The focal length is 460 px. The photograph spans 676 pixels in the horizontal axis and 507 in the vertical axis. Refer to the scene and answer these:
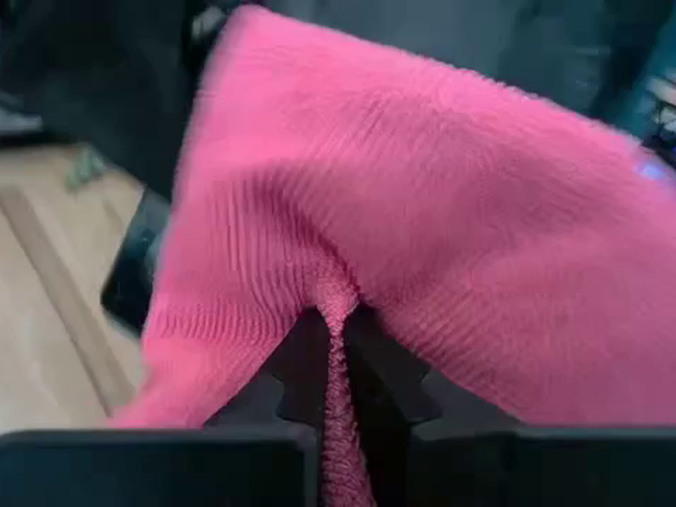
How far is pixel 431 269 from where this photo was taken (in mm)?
91

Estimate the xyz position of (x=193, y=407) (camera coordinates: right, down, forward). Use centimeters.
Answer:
(-2.6, 2.8, 7.9)

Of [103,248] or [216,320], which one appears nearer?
[216,320]

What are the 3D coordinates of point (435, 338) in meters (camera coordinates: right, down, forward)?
(0.018, 0.016, 0.088)

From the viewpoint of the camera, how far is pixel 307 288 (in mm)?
91

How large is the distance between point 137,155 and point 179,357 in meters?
0.067

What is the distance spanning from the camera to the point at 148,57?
123 mm

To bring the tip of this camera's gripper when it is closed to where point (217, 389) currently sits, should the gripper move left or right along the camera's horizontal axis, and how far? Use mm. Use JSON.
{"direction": "left", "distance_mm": 21}

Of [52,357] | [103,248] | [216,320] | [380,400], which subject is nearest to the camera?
[380,400]

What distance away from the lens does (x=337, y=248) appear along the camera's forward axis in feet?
0.300

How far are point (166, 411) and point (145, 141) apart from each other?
0.262 feet

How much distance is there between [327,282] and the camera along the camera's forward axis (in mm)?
91

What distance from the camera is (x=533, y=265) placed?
0.090 m

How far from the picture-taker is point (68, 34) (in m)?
0.121

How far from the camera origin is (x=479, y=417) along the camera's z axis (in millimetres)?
62

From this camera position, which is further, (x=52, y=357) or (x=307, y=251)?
(x=52, y=357)

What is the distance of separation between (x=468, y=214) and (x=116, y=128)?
99mm

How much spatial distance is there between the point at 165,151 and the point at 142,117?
0.037 feet

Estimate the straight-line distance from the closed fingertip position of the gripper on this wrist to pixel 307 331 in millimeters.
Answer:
20

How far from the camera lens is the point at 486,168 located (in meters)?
0.089

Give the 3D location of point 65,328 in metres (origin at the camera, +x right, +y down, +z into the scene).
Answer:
(-0.160, 0.044, 0.253)

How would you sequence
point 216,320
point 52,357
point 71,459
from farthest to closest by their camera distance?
point 52,357
point 216,320
point 71,459

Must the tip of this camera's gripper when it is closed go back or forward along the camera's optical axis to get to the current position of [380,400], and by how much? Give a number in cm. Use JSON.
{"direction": "back", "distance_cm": 3.8}

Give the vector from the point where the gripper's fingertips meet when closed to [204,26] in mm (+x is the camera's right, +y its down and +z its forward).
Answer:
(-43, -93, 36)

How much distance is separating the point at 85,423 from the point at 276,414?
0.206m

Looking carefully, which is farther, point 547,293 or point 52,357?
point 52,357
